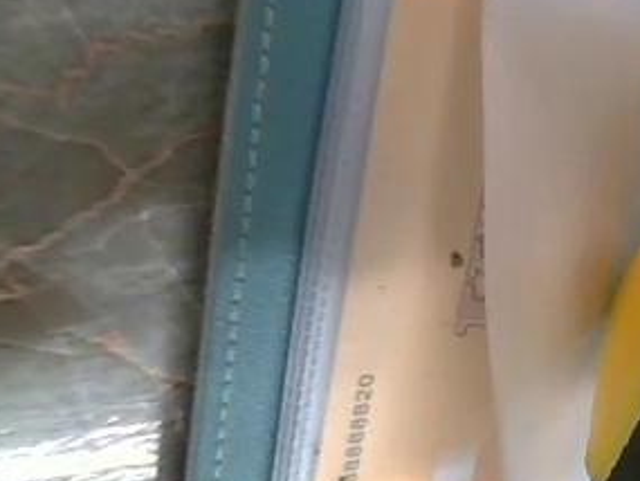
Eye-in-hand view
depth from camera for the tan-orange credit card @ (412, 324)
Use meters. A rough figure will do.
Somewhere near 0.13 metres.
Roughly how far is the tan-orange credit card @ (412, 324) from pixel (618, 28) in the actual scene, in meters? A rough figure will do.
approx 0.05 metres
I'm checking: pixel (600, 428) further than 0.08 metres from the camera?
yes
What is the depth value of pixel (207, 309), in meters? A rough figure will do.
About 0.12 metres from the camera.
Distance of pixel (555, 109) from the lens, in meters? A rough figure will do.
About 0.13 metres from the camera.
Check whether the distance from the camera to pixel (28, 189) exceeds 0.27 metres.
no
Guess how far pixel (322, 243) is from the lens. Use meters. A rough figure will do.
Depth: 0.12 metres.
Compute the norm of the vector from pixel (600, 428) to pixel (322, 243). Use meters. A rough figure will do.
~0.05 metres
